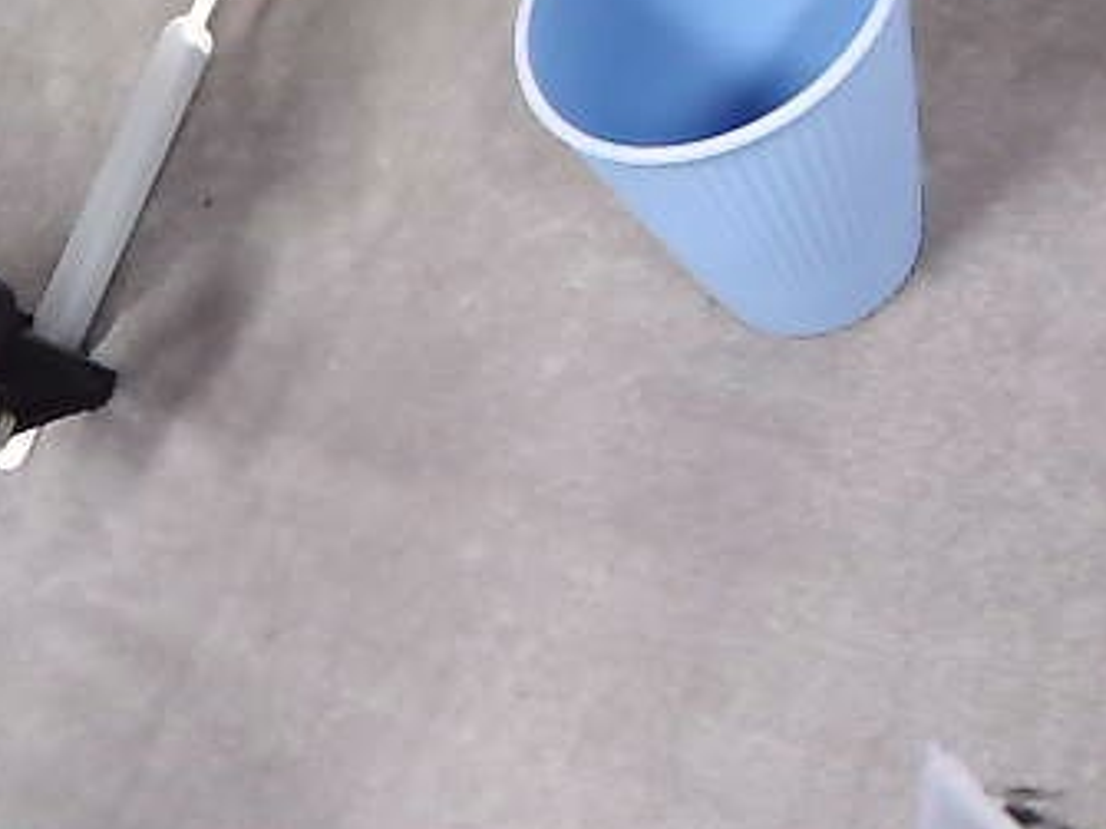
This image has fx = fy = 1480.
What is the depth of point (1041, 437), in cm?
35.9
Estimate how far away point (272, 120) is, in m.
0.51
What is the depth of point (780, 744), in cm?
36.1
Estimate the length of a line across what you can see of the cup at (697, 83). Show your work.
Actual span ≈ 8.1 cm
Edge pixels: (525, 94), (913, 70)
Span in pixels = √((913 − 525)² + (94 − 70)²) = 389 px
